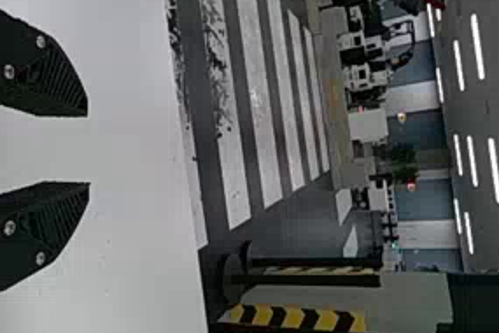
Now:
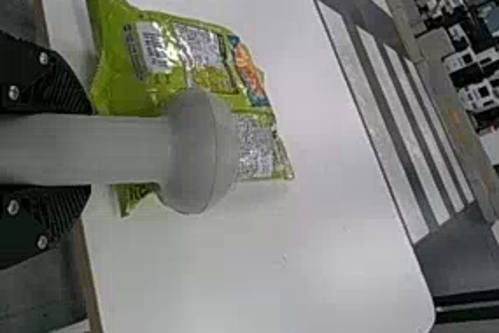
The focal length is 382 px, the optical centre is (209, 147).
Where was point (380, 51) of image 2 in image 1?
[283, 16]
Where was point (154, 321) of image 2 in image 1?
out of view
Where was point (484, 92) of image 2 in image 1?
[362, 74]
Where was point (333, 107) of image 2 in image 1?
[142, 124]
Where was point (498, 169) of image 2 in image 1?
[355, 144]
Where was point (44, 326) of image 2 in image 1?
out of view
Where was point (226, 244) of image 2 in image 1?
out of view
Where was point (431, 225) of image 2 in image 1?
[286, 190]
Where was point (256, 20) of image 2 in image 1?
[39, 3]
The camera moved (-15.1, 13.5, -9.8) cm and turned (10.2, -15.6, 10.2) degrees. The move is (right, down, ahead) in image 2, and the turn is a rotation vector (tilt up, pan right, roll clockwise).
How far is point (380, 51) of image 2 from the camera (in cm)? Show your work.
Match in image 1: (283, 16)
Lens distortion: small
With the camera's turn undone = (283, 16) rotated by (-10.2, 15.6, -10.2) degrees = (372, 60)
Shift in y = 60 - 51 = 9 px, too small to triangulate
Depth by eye ~ 460.0 cm
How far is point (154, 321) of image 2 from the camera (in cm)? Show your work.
Match in image 1: out of view, so can't triangulate
Depth by eye ~ 26.3 cm
